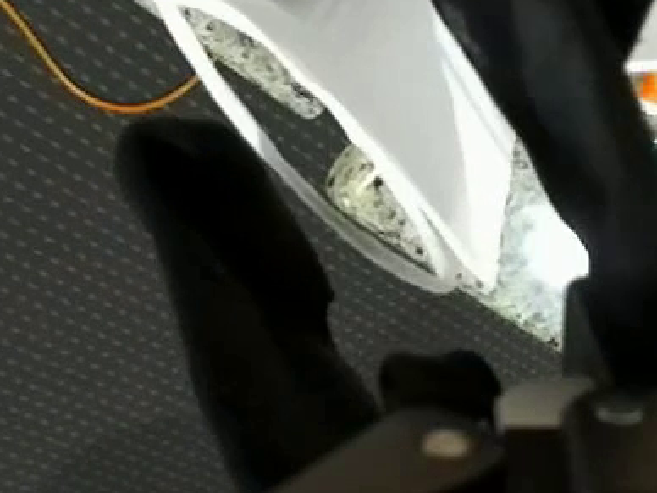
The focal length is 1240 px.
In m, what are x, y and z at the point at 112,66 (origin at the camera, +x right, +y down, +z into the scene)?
(-0.274, -0.231, 1.627)

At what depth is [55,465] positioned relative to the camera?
78.25 inches

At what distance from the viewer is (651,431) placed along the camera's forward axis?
0.400 ft

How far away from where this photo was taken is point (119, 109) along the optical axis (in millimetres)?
1663

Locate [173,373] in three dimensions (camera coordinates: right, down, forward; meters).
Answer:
(-0.236, 0.196, 1.945)

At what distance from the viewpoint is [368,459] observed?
118 millimetres

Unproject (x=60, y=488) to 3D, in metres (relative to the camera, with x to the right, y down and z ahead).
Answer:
(-0.423, 0.386, 2.019)

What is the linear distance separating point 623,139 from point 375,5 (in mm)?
349

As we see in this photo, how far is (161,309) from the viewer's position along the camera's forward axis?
1.866 m

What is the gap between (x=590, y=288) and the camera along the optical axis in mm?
151

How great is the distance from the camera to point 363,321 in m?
1.964

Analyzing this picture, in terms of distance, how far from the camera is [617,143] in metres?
0.142

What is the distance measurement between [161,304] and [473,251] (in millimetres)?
1509

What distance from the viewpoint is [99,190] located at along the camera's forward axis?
5.647 ft
